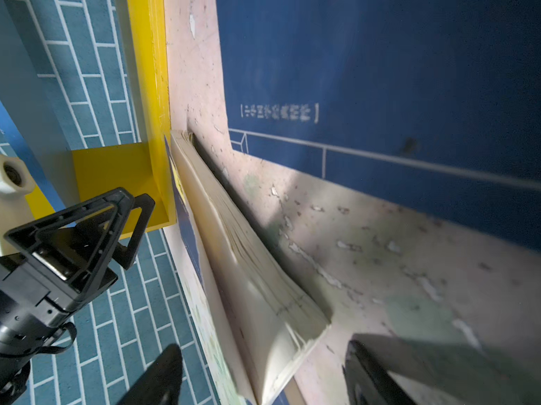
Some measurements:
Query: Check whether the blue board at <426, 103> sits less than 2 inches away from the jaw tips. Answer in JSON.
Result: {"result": false}
